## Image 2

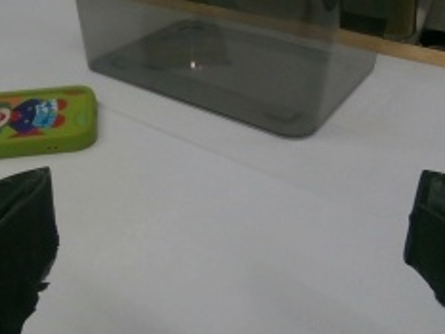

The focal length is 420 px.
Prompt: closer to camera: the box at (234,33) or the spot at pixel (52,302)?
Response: the spot at pixel (52,302)

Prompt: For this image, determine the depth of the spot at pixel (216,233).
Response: 21.9 cm

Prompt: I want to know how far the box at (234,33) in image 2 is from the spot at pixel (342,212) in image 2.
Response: 13.2 cm

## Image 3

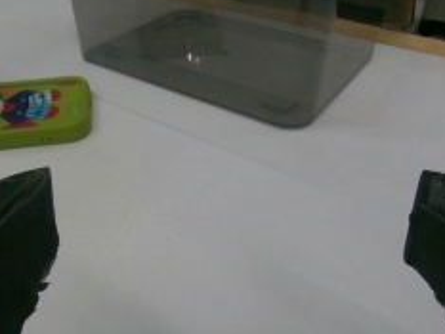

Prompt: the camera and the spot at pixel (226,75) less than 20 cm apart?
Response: no

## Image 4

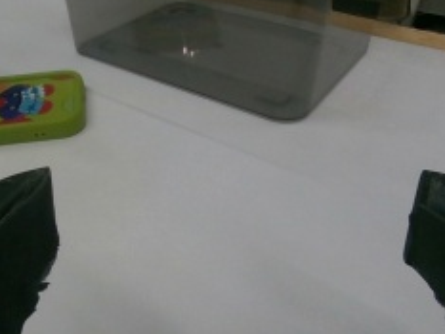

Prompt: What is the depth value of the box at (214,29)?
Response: 27.3 cm

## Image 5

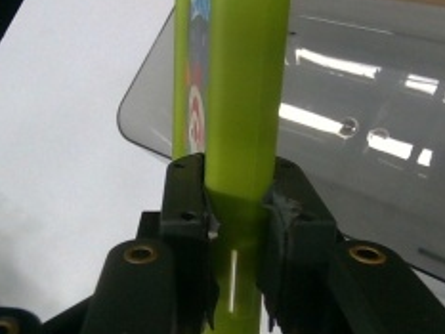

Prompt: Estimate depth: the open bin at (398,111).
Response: 29.9 cm

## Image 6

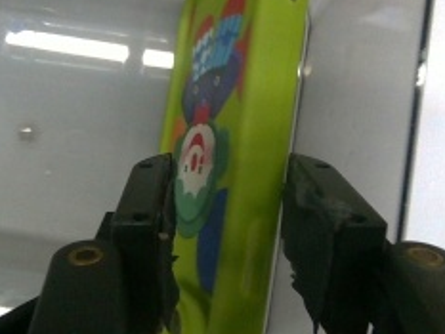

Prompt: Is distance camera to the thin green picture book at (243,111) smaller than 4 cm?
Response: no

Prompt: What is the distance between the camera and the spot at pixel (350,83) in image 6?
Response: 17.9 cm

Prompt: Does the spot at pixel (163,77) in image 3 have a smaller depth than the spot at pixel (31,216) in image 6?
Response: no

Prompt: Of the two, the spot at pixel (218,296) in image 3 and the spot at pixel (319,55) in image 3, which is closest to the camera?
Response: the spot at pixel (218,296) in image 3

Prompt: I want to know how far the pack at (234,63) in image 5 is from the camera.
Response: 7.5 cm

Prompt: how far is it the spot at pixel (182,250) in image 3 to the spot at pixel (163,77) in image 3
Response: 16.7 cm

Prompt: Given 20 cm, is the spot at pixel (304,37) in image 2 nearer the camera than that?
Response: no

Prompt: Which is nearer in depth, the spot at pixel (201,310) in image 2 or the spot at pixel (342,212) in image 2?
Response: the spot at pixel (201,310) in image 2

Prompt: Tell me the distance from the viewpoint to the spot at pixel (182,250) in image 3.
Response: 20.3 cm

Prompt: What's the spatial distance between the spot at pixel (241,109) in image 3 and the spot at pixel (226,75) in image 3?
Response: 2.7 cm

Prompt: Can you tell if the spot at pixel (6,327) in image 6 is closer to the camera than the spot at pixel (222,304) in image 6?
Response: yes

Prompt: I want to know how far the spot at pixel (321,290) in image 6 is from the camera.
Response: 7.7 cm

